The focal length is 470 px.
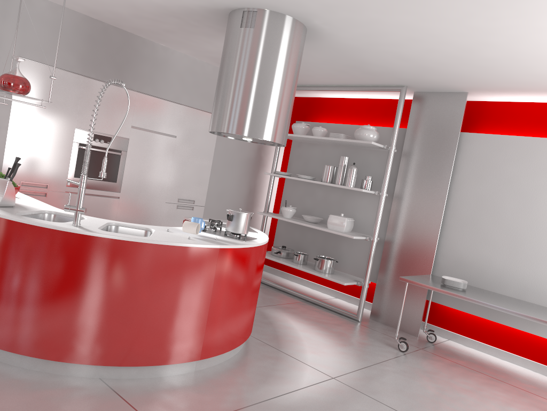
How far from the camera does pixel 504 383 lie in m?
4.07

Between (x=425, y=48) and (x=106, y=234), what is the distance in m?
2.78

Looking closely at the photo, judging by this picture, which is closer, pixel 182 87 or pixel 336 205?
pixel 182 87

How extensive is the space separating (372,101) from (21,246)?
4.55m

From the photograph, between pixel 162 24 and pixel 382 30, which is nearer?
pixel 382 30

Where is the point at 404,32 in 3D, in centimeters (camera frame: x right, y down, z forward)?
(96, -127, 350)

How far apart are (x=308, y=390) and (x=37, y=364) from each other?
172cm

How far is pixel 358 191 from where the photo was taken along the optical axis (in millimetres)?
5723

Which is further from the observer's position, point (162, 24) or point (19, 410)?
point (162, 24)

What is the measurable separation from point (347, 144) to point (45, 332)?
12.6 feet

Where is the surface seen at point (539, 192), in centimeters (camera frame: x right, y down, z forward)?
(248, -12, 441)

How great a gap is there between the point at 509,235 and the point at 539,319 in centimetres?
110

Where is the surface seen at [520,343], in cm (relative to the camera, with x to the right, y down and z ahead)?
(244, 136, 469)

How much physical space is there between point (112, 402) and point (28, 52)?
3252 millimetres

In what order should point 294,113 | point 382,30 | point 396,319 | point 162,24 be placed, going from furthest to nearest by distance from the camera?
point 294,113 > point 396,319 > point 162,24 > point 382,30

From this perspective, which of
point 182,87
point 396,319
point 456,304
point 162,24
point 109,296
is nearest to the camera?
point 109,296

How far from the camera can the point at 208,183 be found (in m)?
6.05

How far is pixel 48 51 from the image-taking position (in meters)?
4.40

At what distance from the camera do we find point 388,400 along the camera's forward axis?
331cm

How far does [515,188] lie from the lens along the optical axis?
4552 mm

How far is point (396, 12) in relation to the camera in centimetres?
313

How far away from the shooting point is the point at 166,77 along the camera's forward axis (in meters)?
5.35

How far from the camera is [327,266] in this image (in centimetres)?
542
